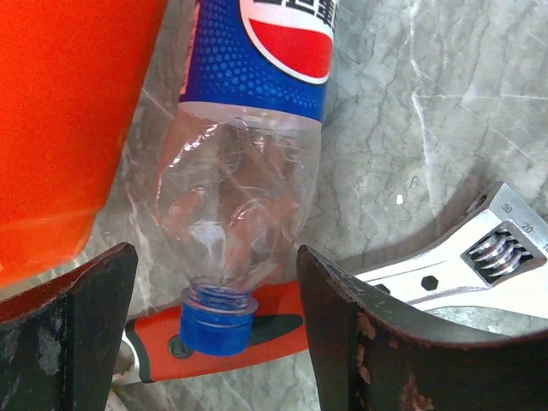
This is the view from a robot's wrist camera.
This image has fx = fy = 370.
Query: If my eyes are on the blue-label bottle seen at (253, 128) and I'm where the camera is, should I glance right or left to spot the wrench seen at (501, 257)? Answer in JSON.
Result: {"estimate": "right"}
Query: If a pointer moved straight across the picture from right to left, would it pass the wrench seen at (501, 257) before the blue-label bottle seen at (253, 128)? Answer in JSON.
Result: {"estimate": "yes"}
